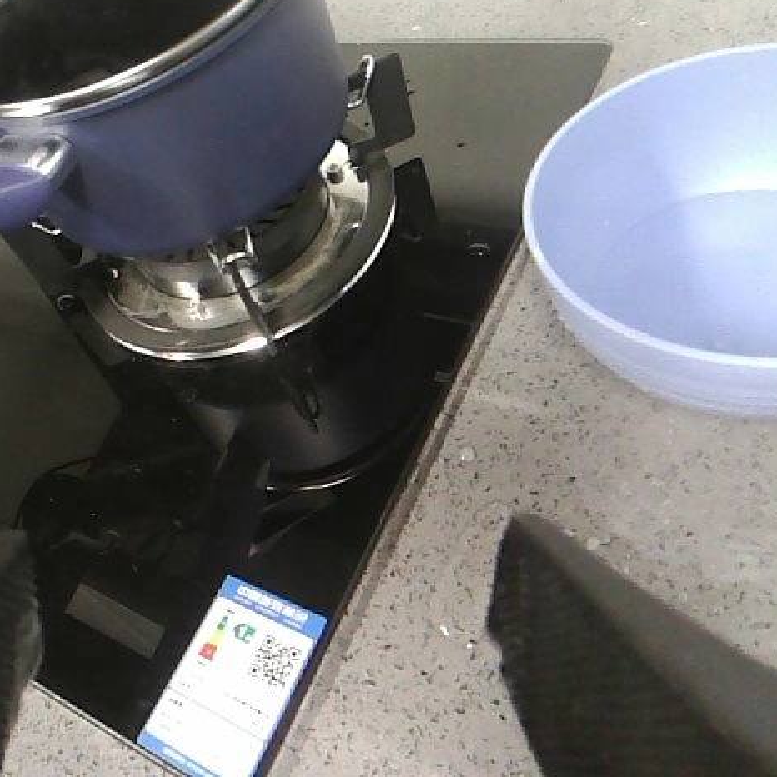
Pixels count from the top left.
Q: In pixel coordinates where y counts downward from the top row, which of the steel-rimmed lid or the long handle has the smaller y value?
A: the steel-rimmed lid
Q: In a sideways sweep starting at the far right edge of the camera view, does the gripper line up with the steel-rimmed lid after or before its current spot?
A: after
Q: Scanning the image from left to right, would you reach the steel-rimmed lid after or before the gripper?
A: before
